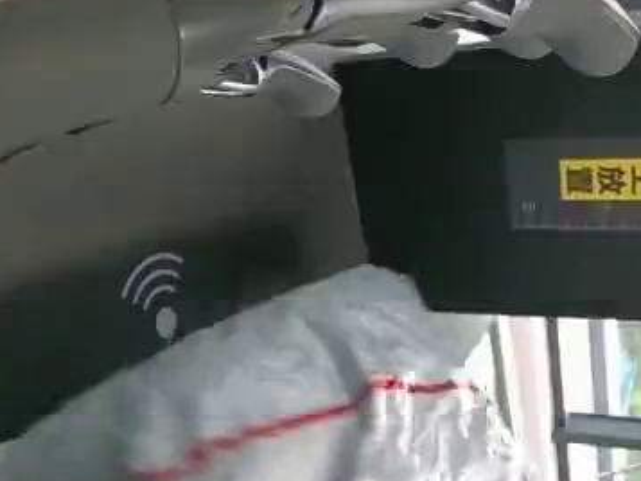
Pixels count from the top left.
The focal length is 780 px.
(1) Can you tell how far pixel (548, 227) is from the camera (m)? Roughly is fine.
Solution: 0.39
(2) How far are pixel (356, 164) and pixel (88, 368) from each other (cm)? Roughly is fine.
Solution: 21
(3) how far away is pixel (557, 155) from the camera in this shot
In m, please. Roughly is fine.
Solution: 0.37
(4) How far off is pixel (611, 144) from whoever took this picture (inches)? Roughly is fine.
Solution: 14
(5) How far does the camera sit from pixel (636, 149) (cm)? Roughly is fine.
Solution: 35
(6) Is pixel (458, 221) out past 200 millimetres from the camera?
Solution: Yep
